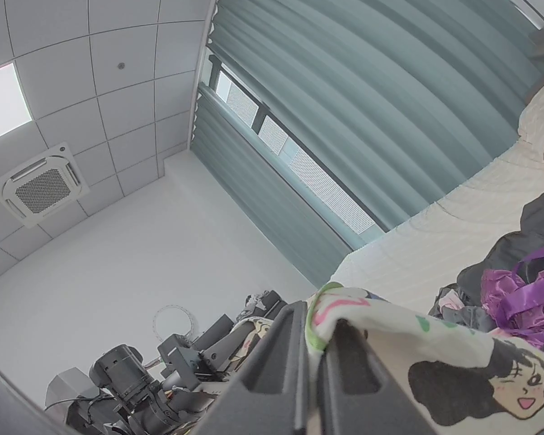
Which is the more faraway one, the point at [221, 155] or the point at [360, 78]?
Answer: The point at [221, 155].
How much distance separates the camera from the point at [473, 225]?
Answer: Roughly 65 cm.
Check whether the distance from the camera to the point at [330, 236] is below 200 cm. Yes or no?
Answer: No.
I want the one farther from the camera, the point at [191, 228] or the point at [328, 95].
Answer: The point at [191, 228].
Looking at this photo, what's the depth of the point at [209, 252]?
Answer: Roughly 327 cm.
